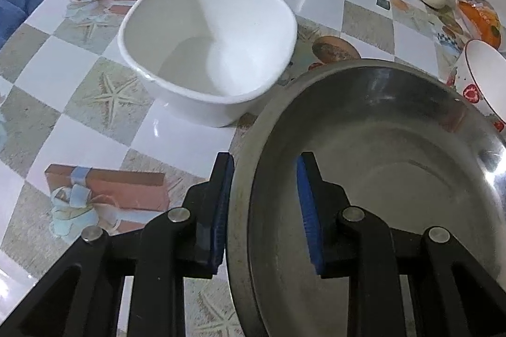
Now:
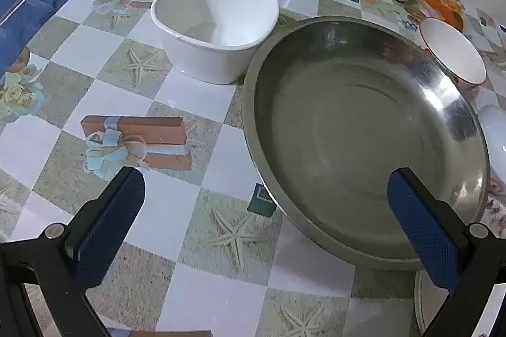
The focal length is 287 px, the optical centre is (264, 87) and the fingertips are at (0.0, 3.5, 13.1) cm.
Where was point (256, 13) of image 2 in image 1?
[267, 28]
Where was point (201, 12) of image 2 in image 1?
[194, 22]
